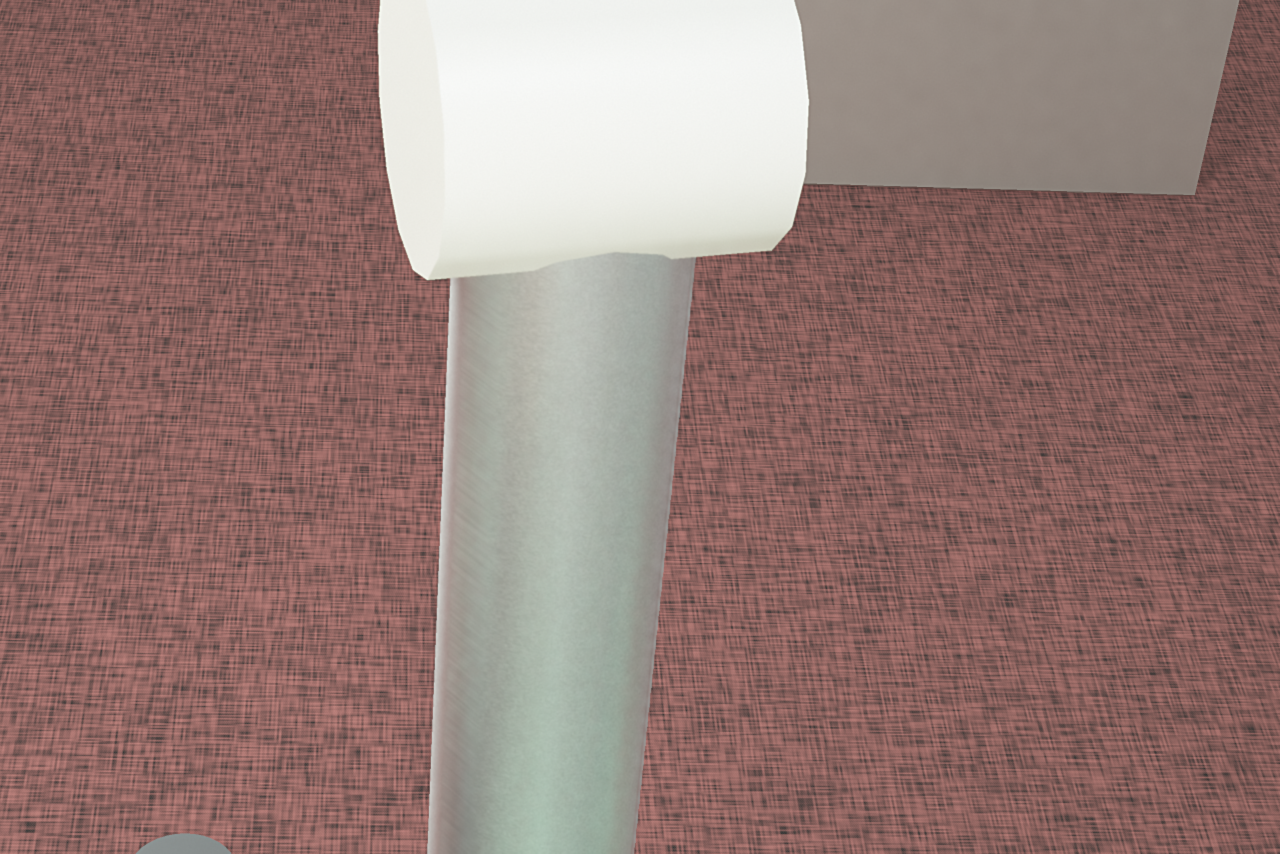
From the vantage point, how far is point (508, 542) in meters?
0.677

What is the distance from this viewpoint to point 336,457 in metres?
2.403

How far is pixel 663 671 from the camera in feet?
7.241

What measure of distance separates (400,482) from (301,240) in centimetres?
39.9

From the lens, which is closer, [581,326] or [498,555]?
[581,326]

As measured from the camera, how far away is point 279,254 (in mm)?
2659

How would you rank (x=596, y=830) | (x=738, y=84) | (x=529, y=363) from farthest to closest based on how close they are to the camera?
1. (x=596, y=830)
2. (x=529, y=363)
3. (x=738, y=84)

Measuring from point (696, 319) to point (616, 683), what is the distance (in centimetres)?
192.1

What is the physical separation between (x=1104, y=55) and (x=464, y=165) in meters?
2.258

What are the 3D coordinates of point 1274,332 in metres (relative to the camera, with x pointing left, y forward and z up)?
(-0.625, 2.680, 0.093)

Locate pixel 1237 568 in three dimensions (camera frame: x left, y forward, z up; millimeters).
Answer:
(-521, 2372, -123)

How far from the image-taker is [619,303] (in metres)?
0.634

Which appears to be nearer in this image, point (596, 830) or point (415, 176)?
point (415, 176)

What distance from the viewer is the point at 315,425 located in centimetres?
243.9

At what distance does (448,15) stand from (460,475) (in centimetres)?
13.4

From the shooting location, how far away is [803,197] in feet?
9.248

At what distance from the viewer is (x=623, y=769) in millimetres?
734

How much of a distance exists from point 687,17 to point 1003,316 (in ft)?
6.868

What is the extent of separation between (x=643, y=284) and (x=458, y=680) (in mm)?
137

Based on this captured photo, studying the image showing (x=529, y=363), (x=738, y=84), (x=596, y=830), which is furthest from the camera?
(x=596, y=830)

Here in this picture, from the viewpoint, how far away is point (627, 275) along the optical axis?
63.0 cm

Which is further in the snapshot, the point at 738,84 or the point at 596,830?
the point at 596,830

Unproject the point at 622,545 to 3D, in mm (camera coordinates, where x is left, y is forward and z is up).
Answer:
(4, 681, -30)
